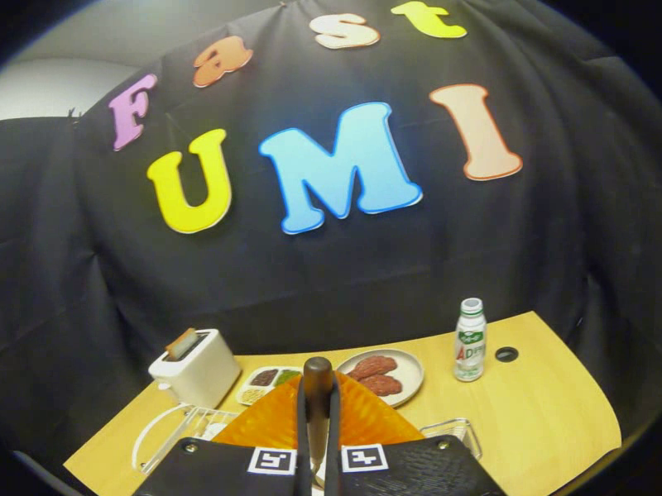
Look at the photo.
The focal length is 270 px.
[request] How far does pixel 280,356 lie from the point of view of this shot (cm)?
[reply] 71.0 centimetres
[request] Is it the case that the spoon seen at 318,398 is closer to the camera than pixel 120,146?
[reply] Yes
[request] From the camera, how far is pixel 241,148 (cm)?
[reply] 67.5 centimetres
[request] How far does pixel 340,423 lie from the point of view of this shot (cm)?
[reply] 8.3 centimetres
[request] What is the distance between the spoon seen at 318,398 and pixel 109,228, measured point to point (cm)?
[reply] 113.0 centimetres
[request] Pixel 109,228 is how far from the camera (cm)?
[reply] 80.9 centimetres
